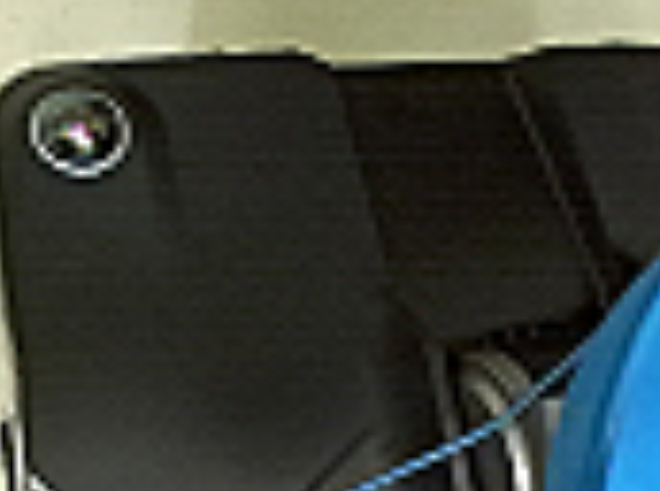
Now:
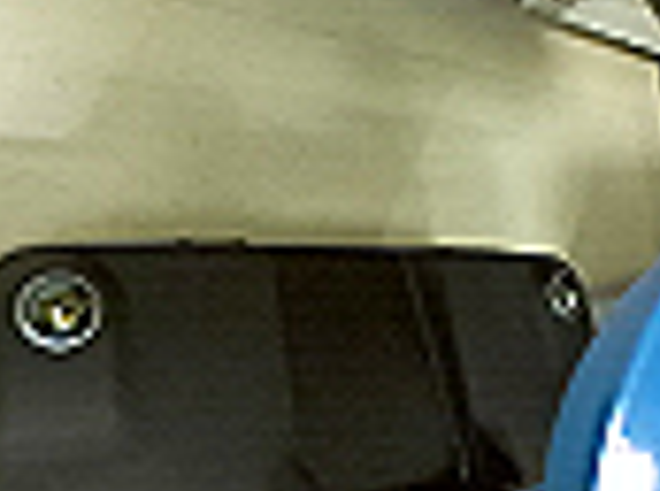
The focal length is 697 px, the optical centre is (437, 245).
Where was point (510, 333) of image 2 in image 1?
[650, 140]
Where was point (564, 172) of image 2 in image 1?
out of view
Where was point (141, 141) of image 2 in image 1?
out of view
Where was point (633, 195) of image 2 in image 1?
out of view
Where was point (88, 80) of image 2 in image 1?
out of view
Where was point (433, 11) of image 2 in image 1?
out of view
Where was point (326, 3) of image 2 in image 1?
out of view
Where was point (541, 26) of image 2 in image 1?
out of view
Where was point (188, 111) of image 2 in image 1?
out of view
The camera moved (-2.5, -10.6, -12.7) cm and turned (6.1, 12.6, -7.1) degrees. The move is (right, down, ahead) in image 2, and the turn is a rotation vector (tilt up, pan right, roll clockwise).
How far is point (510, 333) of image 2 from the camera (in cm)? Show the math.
In image 1: (650, 140)
Lens distortion: small
Corrected for the turn = (650, 140) rotated by (-6.1, -12.6, 7.1) degrees = (496, 234)
Disparity in y = 234 - 333 = -99 px
Pixels from centre = 234 - 245 = -11 px
Depth = (focal length · move down - pixels from centre · move ahead) / disparity = (697 · (-10.6) - (-11) · (-12.7)) / (-99) = (-7388.2 - 139.7) / (-99) = -7527.9 / (-99) = 76.0 cm
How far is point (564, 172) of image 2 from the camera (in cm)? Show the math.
In image 1: out of view, so can't triangulate
Estimated depth ≈ 134.9 cm
